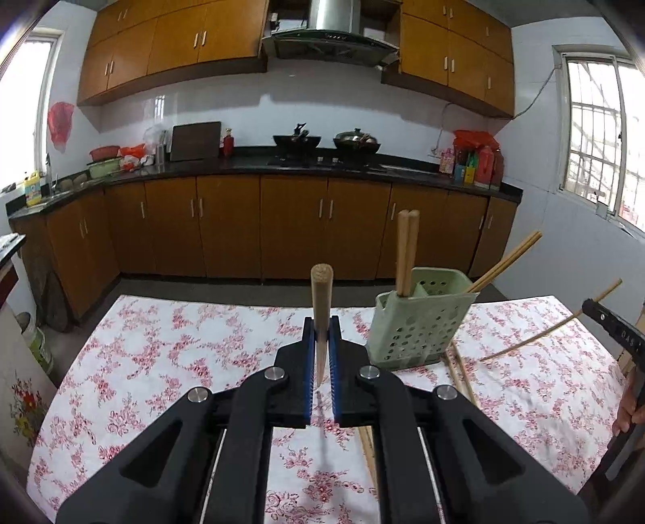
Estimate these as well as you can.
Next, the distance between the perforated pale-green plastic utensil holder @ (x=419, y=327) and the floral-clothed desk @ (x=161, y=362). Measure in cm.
37.4 cm
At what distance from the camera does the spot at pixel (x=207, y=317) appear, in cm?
39.6 cm
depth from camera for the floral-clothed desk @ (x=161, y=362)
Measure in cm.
29.5 cm
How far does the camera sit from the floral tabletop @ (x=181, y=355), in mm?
317 mm
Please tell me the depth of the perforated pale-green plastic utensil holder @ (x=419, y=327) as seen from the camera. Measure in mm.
297 mm
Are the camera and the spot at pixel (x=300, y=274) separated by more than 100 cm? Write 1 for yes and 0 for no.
1
